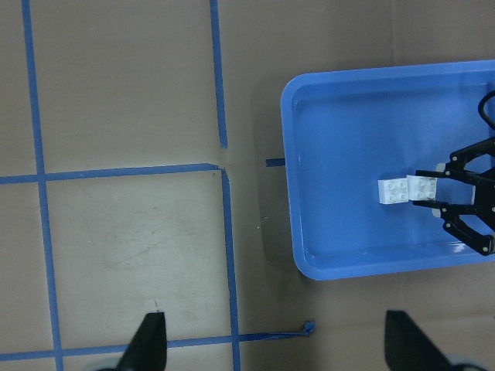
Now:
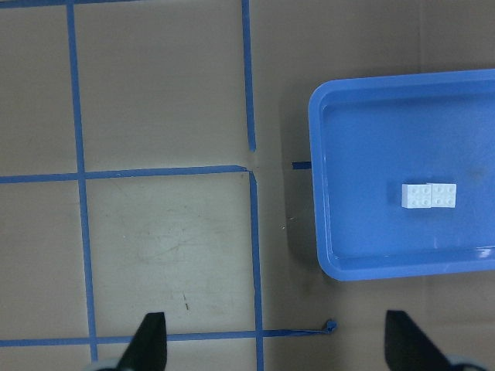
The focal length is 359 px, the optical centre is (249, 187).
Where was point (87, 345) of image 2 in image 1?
[52, 359]
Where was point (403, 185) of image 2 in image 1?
[379, 181]
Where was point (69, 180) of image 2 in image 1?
[27, 182]
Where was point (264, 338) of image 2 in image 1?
[240, 343]
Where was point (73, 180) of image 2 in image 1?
[33, 182]
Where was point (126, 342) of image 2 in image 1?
[94, 354]
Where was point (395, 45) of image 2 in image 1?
[368, 38]
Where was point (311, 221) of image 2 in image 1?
[286, 220]
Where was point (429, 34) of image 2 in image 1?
[401, 27]
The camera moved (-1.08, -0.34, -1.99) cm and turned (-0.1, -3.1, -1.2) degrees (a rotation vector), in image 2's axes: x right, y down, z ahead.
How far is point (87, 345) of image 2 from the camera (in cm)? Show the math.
Match in image 1: (52, 359)
Lens distortion: small
Corrected for the turn = (52, 359) rotated by (0.1, 3.1, 1.2) degrees = (73, 350)
Parallax in x = 73 - 87 = -14 px
Pixels from centre = 73 - 249 = -176 px
Depth = (focal length · move right - pixels from centre · move ahead) / parallax = (359 · (-1.08) - (-176) · (-1.99)) / (-14) = (-387.72 - 350.24) / (-14) = -737.96 / (-14) = 52.7 cm
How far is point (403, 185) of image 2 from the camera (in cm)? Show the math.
Match in image 1: (379, 181)
Lens distortion: small
Corrected for the turn = (379, 181) rotated by (0.1, 3.1, 1.2) degrees = (402, 183)
Parallax in y = 183 - 185 = -2 px, too small to triangulate
Depth by eye ≈ 49.7 cm
